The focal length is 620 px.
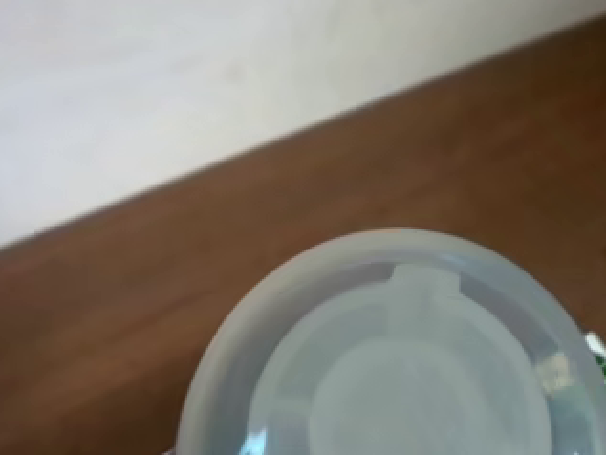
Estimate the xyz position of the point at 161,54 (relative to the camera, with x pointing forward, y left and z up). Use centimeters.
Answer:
(45.2, 9.6, 12.1)

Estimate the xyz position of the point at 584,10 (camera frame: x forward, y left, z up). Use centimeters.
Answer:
(64.4, -31.2, 24.2)

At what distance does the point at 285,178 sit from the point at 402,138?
0.117 metres

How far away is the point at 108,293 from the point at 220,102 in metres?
0.173

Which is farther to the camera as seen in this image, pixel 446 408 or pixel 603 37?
pixel 603 37

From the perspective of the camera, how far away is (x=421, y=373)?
0.266 ft

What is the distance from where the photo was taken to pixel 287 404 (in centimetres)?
8.2

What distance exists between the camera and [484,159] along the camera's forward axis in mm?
564

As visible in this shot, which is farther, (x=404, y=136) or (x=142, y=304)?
(x=404, y=136)

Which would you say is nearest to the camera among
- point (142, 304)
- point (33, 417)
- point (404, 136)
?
point (33, 417)

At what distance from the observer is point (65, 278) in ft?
1.694

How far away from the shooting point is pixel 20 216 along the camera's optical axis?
52.1cm

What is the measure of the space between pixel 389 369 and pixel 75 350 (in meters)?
0.445

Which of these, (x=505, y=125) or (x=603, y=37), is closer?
(x=505, y=125)

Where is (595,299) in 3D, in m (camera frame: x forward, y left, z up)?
(0.488, -0.244, -0.060)

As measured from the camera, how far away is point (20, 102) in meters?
0.437

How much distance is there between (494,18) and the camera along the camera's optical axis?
58.6 centimetres

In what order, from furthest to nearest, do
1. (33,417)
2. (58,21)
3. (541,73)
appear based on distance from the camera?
(541,73)
(33,417)
(58,21)

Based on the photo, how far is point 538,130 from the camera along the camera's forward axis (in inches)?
22.84

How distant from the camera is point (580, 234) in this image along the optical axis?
0.519 meters

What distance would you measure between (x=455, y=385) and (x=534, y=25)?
636 mm

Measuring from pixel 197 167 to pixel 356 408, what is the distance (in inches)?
19.81
